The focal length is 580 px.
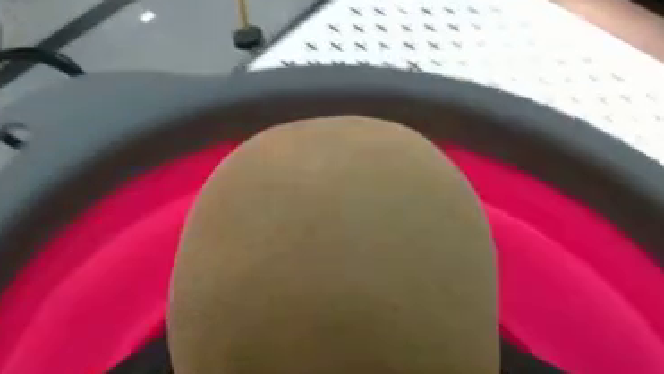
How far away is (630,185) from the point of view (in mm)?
145

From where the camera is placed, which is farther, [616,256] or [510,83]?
[510,83]

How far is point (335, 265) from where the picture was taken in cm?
7.2

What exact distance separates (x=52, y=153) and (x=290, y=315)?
0.087 m

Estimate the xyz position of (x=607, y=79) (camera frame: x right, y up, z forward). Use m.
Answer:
(0.120, 0.047, 0.275)

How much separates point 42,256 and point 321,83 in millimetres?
81

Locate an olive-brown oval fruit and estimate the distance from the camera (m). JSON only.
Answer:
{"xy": [333, 312], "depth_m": 0.072}

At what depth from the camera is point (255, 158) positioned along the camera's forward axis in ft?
0.259

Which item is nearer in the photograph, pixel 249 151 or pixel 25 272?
pixel 249 151

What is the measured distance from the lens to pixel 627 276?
152 mm

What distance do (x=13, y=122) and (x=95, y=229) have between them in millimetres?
33

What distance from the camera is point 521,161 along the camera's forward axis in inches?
6.13

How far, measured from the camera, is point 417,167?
0.080m

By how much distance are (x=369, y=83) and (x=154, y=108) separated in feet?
0.180

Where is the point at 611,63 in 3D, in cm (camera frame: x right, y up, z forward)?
(12.4, 5.5, 28.1)

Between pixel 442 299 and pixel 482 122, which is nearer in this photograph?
pixel 442 299

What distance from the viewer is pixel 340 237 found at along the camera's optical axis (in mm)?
73

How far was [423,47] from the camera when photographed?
278 mm
